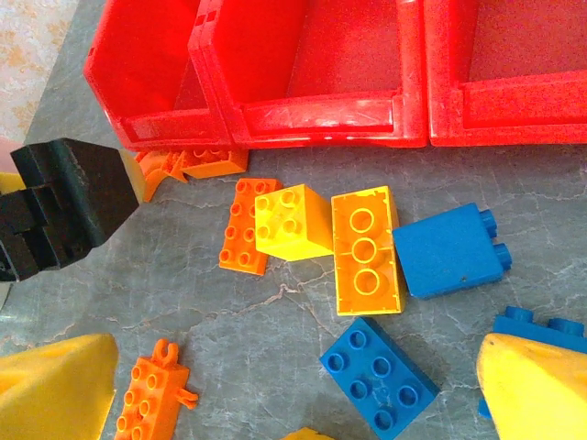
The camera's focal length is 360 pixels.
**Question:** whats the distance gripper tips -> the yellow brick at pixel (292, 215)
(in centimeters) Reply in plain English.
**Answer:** Something like 10.3 centimeters.

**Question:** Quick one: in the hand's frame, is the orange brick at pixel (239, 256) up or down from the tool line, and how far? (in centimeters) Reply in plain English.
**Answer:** The gripper should go 5.2 centimeters down.

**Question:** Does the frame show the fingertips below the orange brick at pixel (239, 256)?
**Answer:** Yes.

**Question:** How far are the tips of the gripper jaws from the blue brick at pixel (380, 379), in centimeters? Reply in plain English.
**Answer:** It's 9.2 centimeters.

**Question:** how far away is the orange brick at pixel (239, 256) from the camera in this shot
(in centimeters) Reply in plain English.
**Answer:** I'd estimate 23.2 centimeters.

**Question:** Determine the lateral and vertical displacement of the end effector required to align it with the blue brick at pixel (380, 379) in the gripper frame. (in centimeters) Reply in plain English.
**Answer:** It's 3.8 centimeters right and 6.9 centimeters down in the gripper's frame.

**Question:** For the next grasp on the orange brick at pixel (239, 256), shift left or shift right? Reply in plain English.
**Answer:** Left, that's it.

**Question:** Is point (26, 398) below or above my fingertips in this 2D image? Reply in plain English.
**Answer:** In the 2D image, point (26, 398) is below the fingertips.

